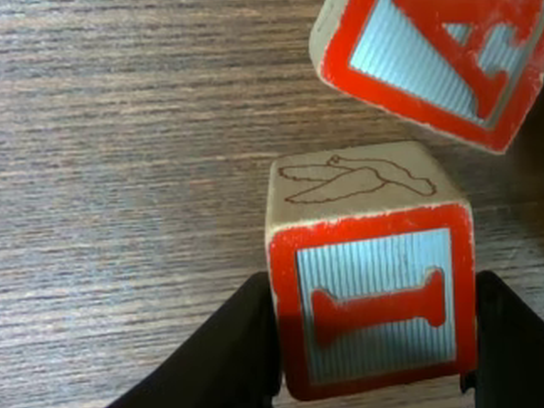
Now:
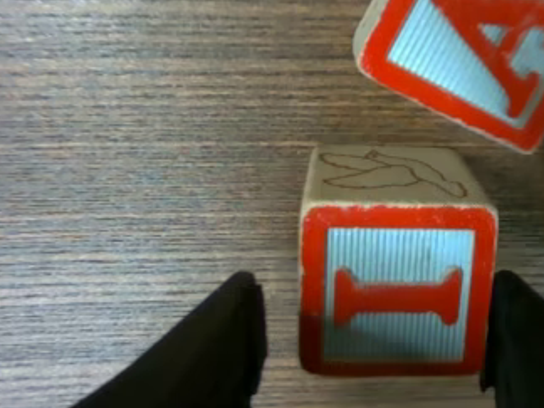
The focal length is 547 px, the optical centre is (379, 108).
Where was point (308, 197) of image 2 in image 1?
[270, 219]
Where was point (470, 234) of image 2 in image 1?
[446, 232]
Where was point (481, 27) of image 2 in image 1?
[445, 27]
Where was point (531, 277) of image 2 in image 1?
[503, 271]
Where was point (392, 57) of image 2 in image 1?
[354, 64]
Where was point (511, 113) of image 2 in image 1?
[480, 114]
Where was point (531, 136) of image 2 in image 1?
[502, 137]
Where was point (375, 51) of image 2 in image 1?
[335, 58]
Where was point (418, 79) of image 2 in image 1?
[383, 85]
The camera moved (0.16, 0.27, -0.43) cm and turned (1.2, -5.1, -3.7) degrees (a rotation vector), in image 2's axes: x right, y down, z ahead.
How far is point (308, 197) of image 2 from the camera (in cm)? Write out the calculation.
Match in image 1: (270, 219)
Lens distortion: small
Without the rotation = (270, 219) rotated by (-1.2, 5.1, 3.7) degrees = (312, 224)
Disparity in y = 224 - 197 = 27 px
Pixels from centre = 224 - 108 = 116 px
Depth = (focal length · move down - pixels from centre · move ahead) / disparity = (547 · 0.27 - 116 · (-0.43)) / 27 = (147.69 - (-49.88)) / 27 = 197.57 / 27 = 7.3 cm
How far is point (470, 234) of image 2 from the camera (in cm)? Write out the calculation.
Match in image 1: (446, 232)
Lens distortion: small
Without the rotation = (446, 232) rotated by (-1.2, 5.1, 3.7) degrees = (488, 252)
Disparity in x = 488 - 470 = 18 px
Pixels from centre = 488 - 379 = 109 px
Depth = (focal length · move right - pixels from centre · move ahead) / disparity = (547 · 0.16 - 109 · (-0.43)) / 18 = (87.52 - (-46.87)) / 18 = 134.39 / 18 = 7.5 cm
